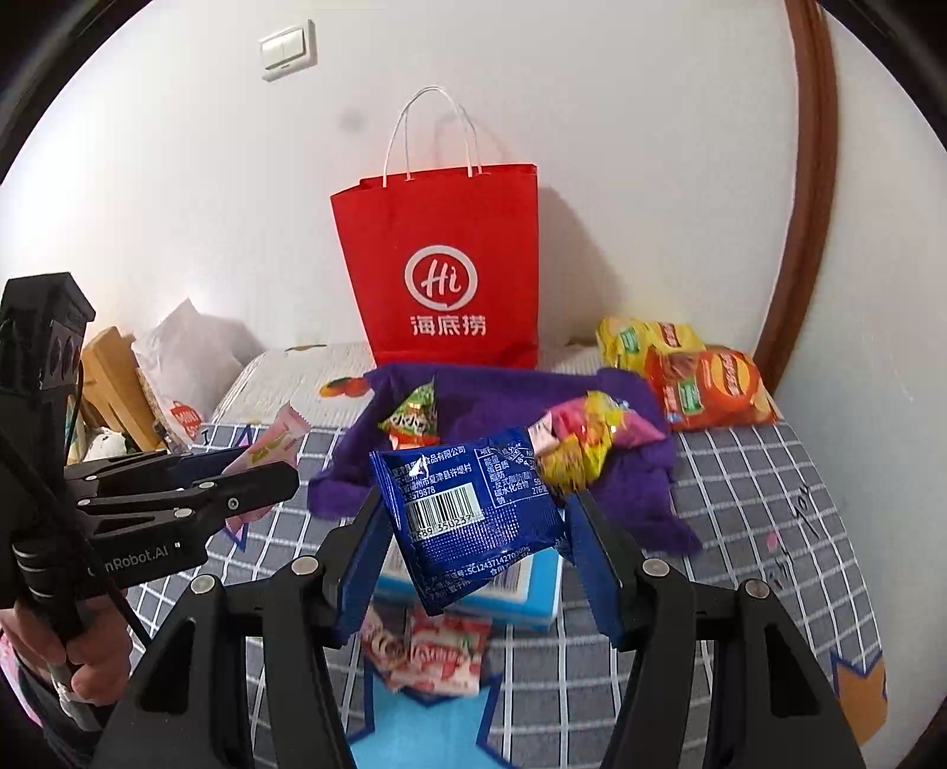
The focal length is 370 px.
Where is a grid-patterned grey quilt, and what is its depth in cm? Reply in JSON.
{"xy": [747, 484], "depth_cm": 33.2}
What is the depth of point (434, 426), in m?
0.413
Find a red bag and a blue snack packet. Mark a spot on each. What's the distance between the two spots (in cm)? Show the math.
Red bag: at (442, 249), depth ≈ 37.2 cm
Blue snack packet: at (472, 508), depth ≈ 10.2 cm
Difference across the image ≈ 20.1 cm
Depth difference = 37.2 − 10.2 = 27.0 cm
Distance = √(difference across the image² + depth difference²) = √(20.1² + 27.0²) = 33.7 cm
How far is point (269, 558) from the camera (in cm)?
30.7
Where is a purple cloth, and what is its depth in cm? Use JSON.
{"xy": [481, 401], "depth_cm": 45.7}
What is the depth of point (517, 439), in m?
0.115
